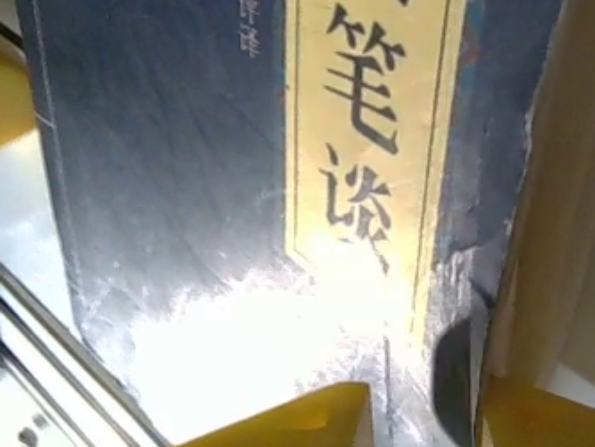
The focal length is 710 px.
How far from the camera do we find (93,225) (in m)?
0.17

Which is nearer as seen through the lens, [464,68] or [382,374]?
[464,68]

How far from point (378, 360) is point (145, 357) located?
87 mm

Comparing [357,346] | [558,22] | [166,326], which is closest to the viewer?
[558,22]

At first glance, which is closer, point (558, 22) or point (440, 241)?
point (558, 22)

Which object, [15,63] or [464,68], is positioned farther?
[15,63]

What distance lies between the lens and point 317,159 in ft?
0.32

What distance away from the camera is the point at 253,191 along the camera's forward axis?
0.11 meters

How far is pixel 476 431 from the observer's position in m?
0.09

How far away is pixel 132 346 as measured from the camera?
7.08 inches

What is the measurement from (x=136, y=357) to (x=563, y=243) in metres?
0.12

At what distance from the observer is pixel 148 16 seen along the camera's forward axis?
0.375 feet

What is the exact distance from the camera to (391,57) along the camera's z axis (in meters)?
0.08

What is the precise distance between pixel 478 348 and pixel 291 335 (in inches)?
1.57

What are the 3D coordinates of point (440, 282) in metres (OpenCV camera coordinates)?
(0.018, 0.007, 0.089)

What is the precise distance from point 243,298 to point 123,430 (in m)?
0.13

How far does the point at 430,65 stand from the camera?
3.02 inches

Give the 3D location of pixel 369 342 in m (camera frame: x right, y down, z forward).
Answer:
(0.011, 0.017, 0.105)

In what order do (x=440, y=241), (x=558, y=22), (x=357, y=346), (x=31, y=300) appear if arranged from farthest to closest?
(x=31, y=300) → (x=357, y=346) → (x=440, y=241) → (x=558, y=22)

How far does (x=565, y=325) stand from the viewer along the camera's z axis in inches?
3.72

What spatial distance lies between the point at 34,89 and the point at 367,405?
0.370 ft

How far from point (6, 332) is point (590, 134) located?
26.0 cm

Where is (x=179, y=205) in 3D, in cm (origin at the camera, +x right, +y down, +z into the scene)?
(-2.1, -0.3, 13.1)
